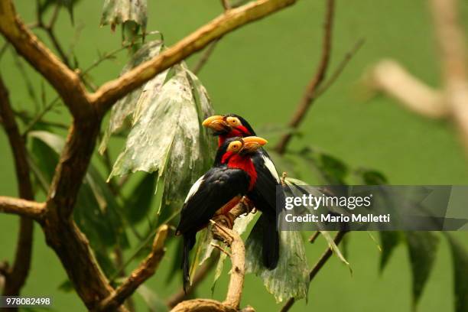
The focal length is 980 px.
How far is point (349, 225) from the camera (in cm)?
152.7
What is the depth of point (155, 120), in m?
1.542
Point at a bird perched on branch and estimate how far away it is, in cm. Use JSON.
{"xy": [261, 186], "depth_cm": 143.2}
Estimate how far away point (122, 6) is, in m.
1.646
